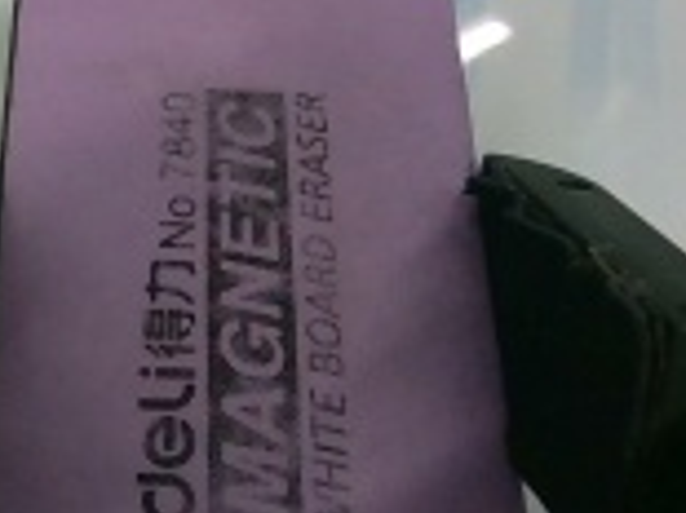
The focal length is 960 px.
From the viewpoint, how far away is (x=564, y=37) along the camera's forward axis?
0.149 m

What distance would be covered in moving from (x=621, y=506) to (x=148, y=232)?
0.143 feet

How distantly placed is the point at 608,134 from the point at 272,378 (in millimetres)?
78

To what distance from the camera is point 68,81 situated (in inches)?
3.55

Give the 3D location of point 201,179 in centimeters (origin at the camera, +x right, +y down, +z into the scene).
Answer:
(-1.3, -0.7, 9.0)

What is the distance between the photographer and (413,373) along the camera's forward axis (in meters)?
0.087

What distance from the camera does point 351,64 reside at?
9.8cm

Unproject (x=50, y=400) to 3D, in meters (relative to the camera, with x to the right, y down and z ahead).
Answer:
(-0.025, 0.012, 0.079)

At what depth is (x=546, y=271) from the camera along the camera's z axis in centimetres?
8.3

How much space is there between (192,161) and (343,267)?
0.017 metres

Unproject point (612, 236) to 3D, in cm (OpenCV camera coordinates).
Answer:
(2.1, -0.2, 8.3)

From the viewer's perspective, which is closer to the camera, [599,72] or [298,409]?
[298,409]

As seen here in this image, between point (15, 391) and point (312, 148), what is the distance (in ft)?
0.118

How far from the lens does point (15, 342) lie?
80 millimetres

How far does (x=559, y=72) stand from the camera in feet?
0.479

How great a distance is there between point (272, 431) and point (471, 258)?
25 mm

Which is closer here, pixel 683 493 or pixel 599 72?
pixel 683 493

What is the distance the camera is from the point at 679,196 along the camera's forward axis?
0.462ft

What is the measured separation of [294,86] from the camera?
0.313 ft

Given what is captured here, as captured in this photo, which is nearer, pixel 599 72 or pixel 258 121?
pixel 258 121

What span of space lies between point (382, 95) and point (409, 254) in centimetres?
1.7
